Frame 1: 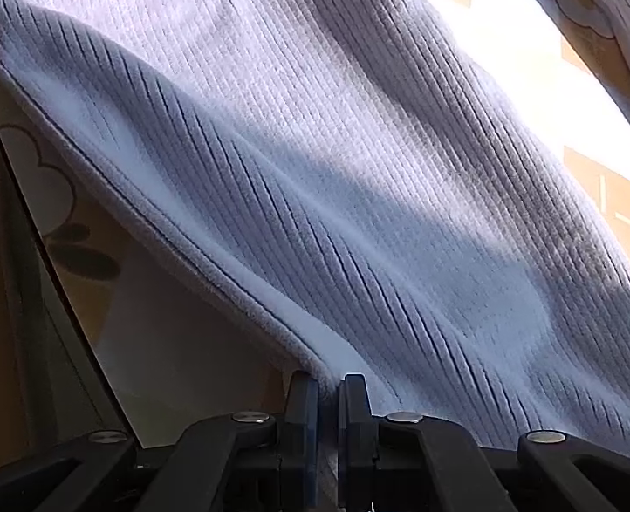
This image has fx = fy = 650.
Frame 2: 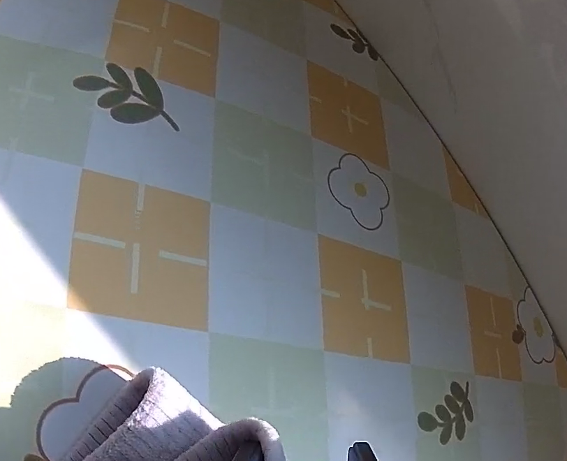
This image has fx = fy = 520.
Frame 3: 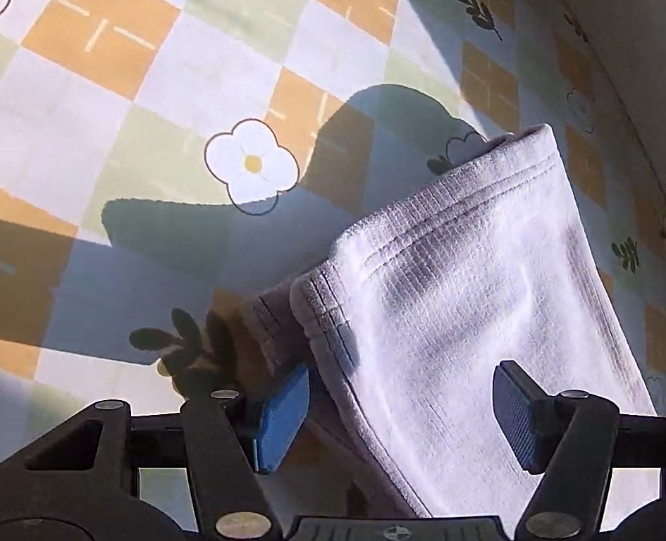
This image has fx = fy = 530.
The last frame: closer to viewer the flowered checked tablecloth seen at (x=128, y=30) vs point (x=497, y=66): The flowered checked tablecloth seen at (x=128, y=30)
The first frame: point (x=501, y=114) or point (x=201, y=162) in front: Point (x=201, y=162)
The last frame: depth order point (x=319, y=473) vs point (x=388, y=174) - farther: Point (x=388, y=174)
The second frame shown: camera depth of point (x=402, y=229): 290 mm
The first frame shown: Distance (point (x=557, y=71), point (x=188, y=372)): 234 mm
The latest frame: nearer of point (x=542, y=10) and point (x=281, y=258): Point (x=281, y=258)
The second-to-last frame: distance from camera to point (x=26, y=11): 206 mm
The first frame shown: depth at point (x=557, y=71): 307 mm
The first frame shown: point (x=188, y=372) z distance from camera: 203 mm
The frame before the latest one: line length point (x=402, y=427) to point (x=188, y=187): 151 mm
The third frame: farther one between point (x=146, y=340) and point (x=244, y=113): Point (x=244, y=113)
